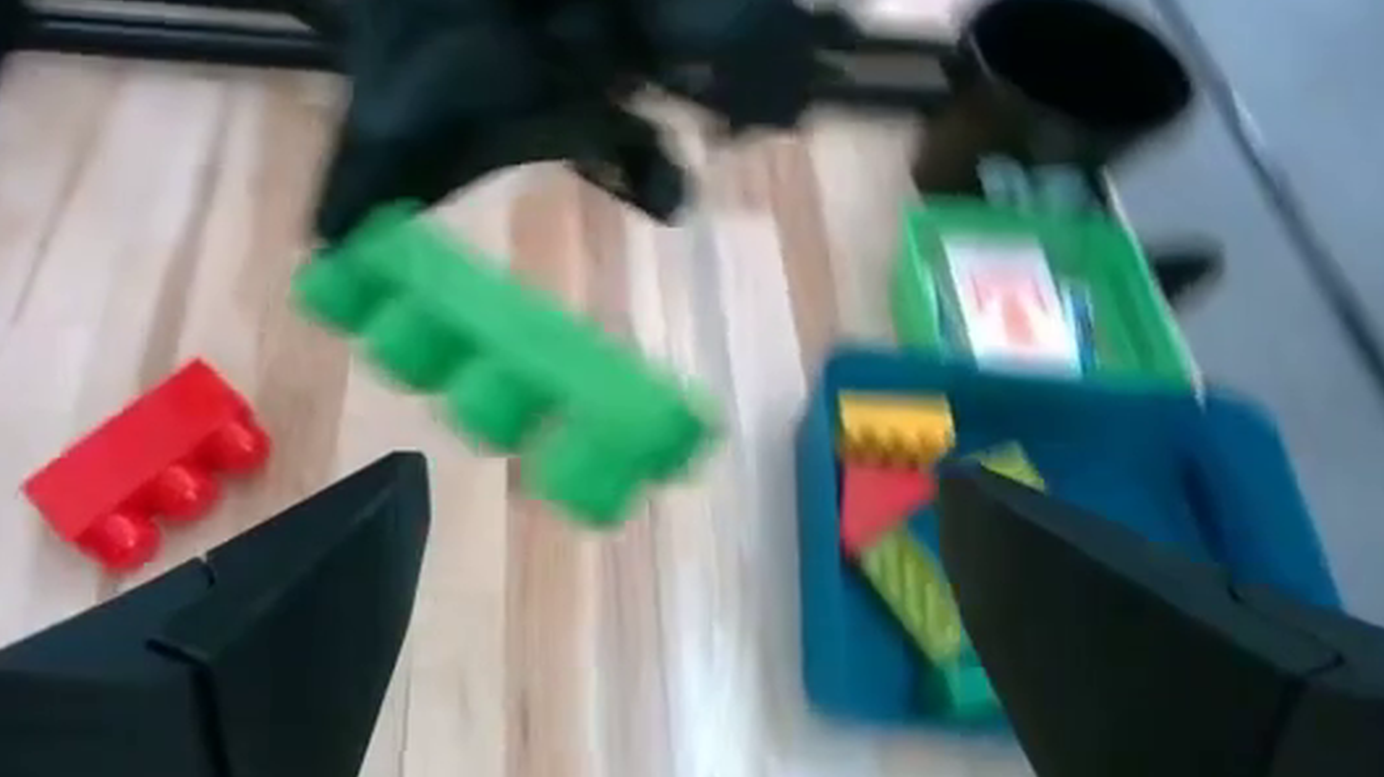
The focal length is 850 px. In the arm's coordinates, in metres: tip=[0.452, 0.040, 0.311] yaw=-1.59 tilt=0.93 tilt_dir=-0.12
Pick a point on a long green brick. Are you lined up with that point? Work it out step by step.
Long green brick: at (555, 393)
Where the gripper would land if lowered vertically: (532, 772)
Offset right in the picture: about -0.013 m, after correcting for the viewing angle (in raw pixels, the point is right of the landing spot)
Offset up in the picture: about 0.051 m
Picture right, in the arm's axes = (cos(yaw), sin(yaw)) = (cos(-1.59), sin(-1.59)) = (-0.019, -1.000)
Picture up, in the arm's axes = (-sin(yaw), cos(yaw)) = (1.000, -0.019)
Move = offset right * picture right + offset up * picture up = -0.013 * (-0.019, -1.000) + 0.051 * (1.000, -0.019) = (0.051, 0.012) m
Goal = tip + move = (0.452, 0.040) + (0.051, 0.012) = (0.503, 0.052) m
Distance to move = sqrt(0.051^2 + 0.012^2) = 0.052 m
Lined up (within 0.02 m)? 0.052 >= 0.02, so no
